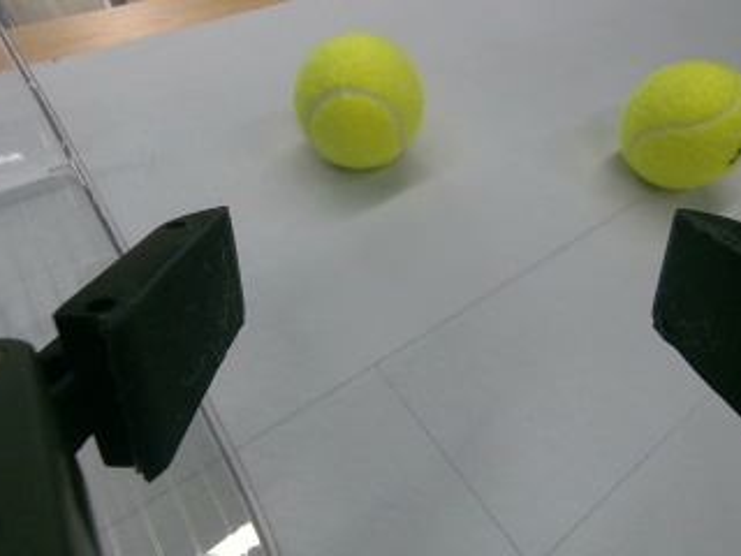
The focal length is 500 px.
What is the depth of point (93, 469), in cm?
17.1
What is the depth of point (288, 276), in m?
0.228
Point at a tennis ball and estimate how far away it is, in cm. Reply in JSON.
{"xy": [691, 114], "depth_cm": 24.2}
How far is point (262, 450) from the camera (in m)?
0.180
